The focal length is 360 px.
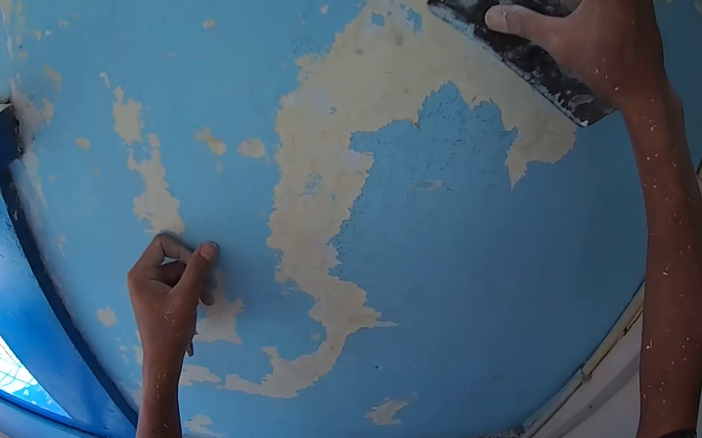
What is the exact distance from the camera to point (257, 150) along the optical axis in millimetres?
285

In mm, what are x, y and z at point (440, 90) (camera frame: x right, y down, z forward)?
(75, -104, 271)

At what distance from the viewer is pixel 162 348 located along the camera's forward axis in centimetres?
28.0

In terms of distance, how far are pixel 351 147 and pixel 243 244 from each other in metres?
0.14

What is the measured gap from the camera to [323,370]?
482 mm

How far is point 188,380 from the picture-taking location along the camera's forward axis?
19.16 inches

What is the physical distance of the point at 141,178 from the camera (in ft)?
0.93

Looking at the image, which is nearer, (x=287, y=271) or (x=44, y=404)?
(x=287, y=271)

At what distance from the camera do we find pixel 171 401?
0.29 meters

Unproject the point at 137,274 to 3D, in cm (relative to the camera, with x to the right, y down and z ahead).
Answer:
(-19.9, 5.4, 28.8)

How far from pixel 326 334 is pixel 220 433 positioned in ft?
1.56

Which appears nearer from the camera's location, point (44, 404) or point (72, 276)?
point (72, 276)

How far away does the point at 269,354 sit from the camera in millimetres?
450

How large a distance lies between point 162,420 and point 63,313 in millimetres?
251

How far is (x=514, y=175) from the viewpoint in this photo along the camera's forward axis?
0.32 m

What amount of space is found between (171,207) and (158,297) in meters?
0.09

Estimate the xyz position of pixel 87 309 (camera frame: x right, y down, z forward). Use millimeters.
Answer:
(-357, 127, 377)

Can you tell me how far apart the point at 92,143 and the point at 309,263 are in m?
0.25

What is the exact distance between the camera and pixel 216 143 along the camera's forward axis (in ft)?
0.91

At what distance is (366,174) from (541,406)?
2.650 ft
